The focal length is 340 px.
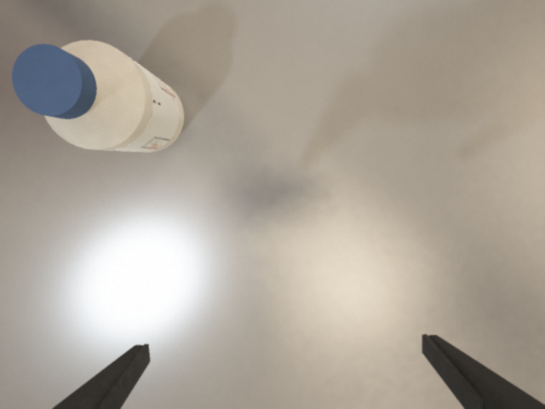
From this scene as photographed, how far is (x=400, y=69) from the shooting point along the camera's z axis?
26.6 cm

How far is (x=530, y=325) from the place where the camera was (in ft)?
0.977

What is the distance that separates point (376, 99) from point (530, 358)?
269 millimetres

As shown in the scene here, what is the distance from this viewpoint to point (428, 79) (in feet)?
0.877

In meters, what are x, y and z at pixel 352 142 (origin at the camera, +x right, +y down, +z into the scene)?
(0.065, -0.050, 0.274)

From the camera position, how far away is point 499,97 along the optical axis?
270 mm

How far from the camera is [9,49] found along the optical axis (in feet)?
0.854

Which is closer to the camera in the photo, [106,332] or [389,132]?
[389,132]

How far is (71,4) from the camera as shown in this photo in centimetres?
25.6

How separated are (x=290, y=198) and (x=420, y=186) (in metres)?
0.108

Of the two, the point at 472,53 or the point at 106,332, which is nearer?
the point at 472,53

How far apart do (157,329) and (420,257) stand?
236mm

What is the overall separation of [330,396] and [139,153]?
270 millimetres

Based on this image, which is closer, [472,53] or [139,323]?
[472,53]

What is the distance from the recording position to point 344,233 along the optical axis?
284mm

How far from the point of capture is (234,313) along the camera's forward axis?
0.293 meters

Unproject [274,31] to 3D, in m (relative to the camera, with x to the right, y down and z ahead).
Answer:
(0.002, -0.134, 0.261)
